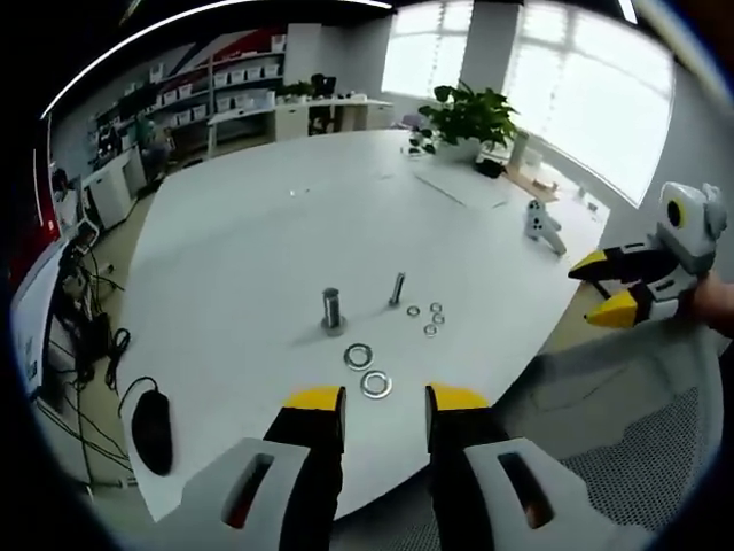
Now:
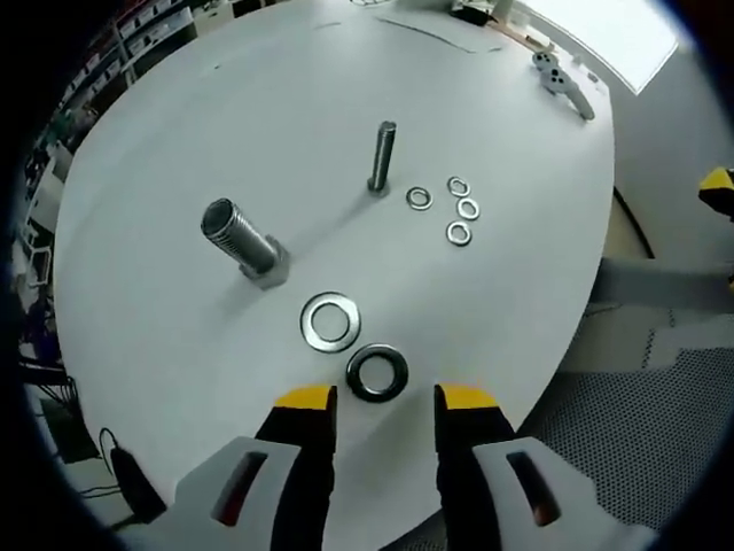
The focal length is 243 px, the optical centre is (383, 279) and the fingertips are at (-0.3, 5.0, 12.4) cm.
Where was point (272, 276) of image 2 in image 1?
[337, 329]
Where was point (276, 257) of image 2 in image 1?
[341, 321]
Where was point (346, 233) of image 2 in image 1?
[375, 321]
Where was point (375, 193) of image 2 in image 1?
[392, 305]
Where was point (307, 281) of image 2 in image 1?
[353, 337]
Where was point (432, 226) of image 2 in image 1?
[417, 326]
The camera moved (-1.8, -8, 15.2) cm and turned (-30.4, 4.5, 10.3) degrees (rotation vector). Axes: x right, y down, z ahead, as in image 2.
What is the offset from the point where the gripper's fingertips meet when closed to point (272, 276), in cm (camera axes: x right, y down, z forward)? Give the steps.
Same point in image 1: (337, 329)
Lens distortion: small
Corrected for the turn = (337, 329) rotated by (30.4, -4.5, -10.3) degrees = (313, 207)
Parallax in y = 207 - 276 = -69 px
Pixels from centre = 207 - 279 = -72 px
Depth = (focal length × move down - pixels from centre × move ahead) / parallax = (243 × (-8) - (-72) × 15.2) / (-69) = (-1944 - (-1094.4)) / (-69) = -849.6 / (-69) = 12.3 cm
Right of the camera ≈ -6.1 cm
Down from the camera ≈ -0.2 cm
From the fingertips = (right, down, depth) - fingertips = (-6.1, -0.2, 12.3) - (-0.3, 5.0, 12.4) = (-5.8, -5.2, -0.1) cm
Would closing now pinch that exact spot? no
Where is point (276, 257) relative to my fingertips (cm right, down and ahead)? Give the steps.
Same point in image 1: (341, 321)
Lens distortion: too large to triangulate
Depth ≈ 13.1 cm
Right of the camera ≈ -6.2 cm
Down from the camera ≈ -1.2 cm
From the fingertips = (right, down, depth) - fingertips = (-6.2, -1.2, 13.1) - (-0.3, 5.0, 12.4) = (-5.9, -6.2, 0.7) cm
Would closing now pinch that exact spot? no
